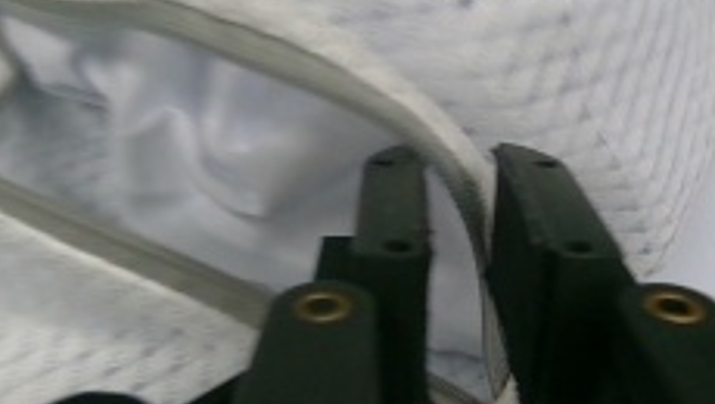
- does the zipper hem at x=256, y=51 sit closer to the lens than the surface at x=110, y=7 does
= yep
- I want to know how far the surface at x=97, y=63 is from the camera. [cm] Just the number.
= 15.6
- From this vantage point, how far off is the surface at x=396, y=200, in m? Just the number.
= 0.091
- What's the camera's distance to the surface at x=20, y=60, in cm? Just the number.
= 16.7
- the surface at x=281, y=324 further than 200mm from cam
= nope
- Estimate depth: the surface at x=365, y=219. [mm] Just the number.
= 86
